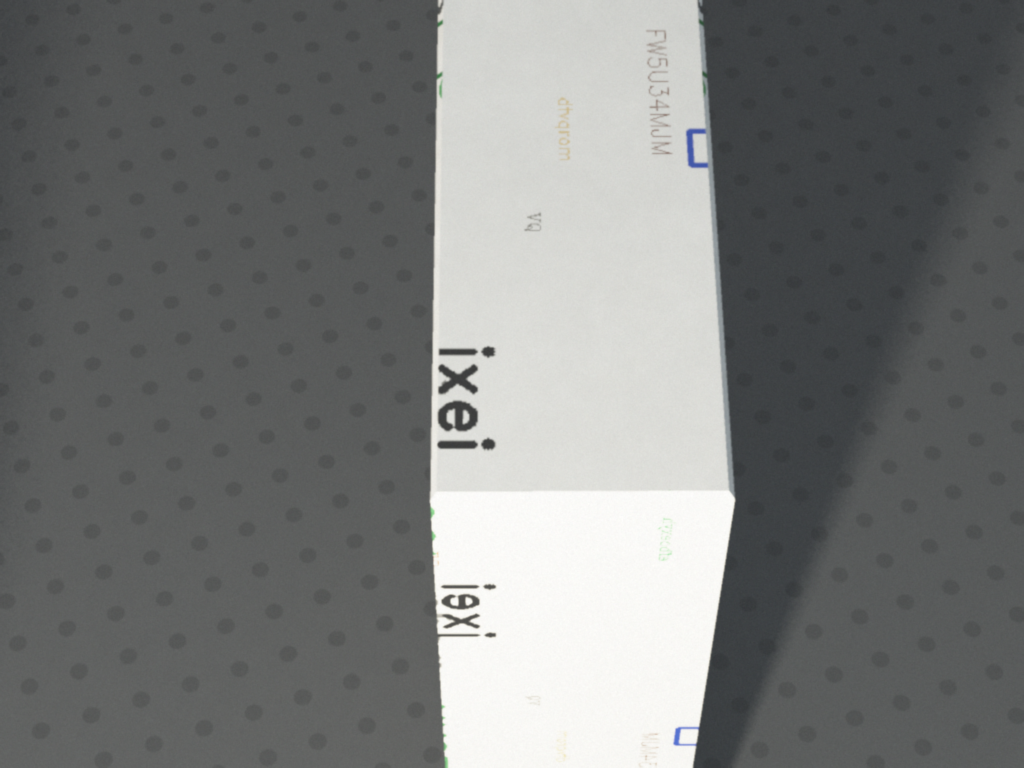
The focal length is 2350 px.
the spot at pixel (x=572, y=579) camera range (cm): 33.6
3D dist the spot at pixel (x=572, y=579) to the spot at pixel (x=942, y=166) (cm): 25.6
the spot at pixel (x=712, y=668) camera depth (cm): 48.8
